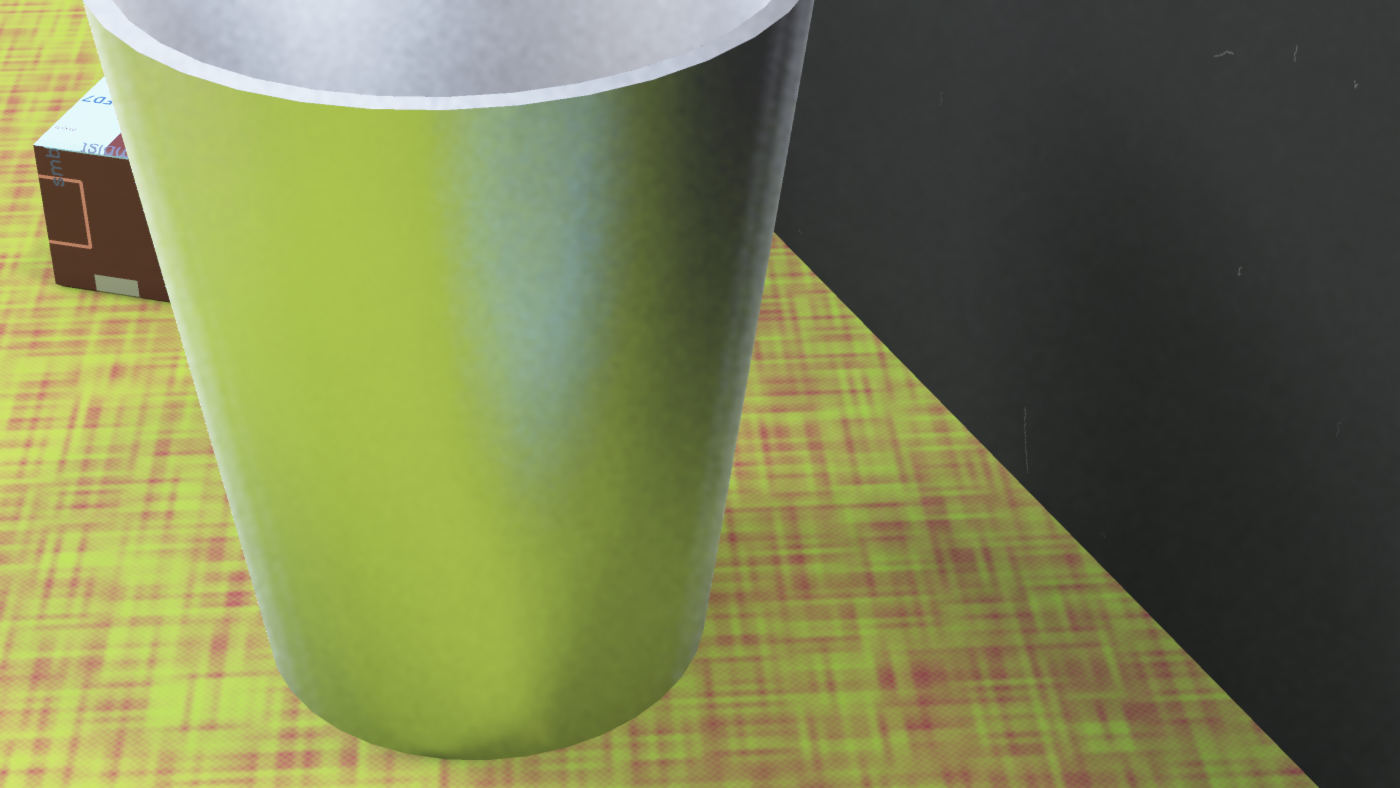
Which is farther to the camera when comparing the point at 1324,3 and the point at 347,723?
the point at 347,723

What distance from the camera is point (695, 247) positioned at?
0.286 meters

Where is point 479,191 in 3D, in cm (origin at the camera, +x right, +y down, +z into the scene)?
(-2.4, -2.2, 26.6)

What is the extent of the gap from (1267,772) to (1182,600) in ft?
0.095

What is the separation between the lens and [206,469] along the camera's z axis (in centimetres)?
38.2

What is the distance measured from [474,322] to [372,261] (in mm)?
14

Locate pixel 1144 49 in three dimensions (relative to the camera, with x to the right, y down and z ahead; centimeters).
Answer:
(5.8, -4.5, 32.1)

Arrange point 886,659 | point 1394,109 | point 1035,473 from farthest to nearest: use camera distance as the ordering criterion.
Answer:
point 1035,473
point 886,659
point 1394,109

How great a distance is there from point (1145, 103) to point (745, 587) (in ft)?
0.298

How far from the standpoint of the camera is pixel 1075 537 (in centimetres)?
36.8

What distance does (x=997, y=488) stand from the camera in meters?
0.379

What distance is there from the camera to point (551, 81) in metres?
0.345

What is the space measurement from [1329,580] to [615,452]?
9.2 centimetres

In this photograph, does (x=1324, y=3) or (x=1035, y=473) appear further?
(x=1035, y=473)

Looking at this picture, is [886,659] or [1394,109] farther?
[886,659]

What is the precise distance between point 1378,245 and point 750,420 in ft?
0.429

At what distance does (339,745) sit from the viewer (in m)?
0.329

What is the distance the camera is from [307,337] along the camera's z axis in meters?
0.283

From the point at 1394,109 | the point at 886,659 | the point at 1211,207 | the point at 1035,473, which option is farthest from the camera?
the point at 1035,473

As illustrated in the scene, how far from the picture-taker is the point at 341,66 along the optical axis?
0.339 metres

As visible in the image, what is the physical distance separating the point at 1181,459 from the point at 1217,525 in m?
0.011

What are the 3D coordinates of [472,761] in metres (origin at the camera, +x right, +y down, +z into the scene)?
(-0.030, 0.049, 0.327)

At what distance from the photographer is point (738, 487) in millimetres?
379
